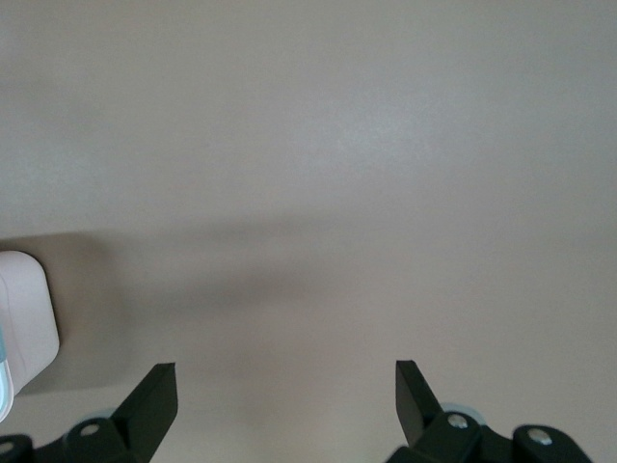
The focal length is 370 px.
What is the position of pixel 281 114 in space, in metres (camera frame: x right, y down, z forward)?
(-0.044, -0.175, 0.551)

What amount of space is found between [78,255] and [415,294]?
540mm

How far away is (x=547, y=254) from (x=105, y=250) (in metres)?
0.694

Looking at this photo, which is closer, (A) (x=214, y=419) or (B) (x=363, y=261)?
(B) (x=363, y=261)

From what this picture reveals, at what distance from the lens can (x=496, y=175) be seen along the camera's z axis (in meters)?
0.560

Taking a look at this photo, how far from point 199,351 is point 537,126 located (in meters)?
0.631

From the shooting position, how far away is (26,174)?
1.865 feet

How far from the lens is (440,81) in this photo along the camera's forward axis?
1.773 feet

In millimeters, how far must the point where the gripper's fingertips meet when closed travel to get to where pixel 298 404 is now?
514

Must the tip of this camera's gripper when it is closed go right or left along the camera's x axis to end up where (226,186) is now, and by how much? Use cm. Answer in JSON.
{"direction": "left", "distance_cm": 11.8}

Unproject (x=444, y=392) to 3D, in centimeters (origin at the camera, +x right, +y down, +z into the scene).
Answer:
(22.3, 26.5, 61.7)

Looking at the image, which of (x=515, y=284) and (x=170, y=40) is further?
(x=515, y=284)

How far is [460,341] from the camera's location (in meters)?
0.603

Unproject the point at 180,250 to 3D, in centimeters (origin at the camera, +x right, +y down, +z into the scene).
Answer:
(-20.4, 2.7, 58.5)

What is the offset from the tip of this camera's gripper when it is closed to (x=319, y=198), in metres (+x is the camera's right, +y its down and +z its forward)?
(0.024, -0.113, 0.406)

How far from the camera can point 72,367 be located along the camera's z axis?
24.32 inches

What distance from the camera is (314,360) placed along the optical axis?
2.006 ft

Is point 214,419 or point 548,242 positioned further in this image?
point 214,419

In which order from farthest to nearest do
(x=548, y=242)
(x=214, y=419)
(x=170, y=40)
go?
1. (x=214, y=419)
2. (x=548, y=242)
3. (x=170, y=40)

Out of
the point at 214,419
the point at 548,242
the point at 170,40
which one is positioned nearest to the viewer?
the point at 170,40

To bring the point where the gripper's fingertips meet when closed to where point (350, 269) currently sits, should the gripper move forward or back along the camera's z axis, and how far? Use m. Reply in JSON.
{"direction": "forward", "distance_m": 0.423}

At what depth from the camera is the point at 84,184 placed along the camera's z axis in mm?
571

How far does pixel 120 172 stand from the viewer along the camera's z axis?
567mm

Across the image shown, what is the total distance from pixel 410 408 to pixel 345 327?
482 mm

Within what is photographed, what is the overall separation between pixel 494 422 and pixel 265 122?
61.7 cm

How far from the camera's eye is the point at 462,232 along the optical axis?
57.5cm

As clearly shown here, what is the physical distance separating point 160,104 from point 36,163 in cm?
21.5
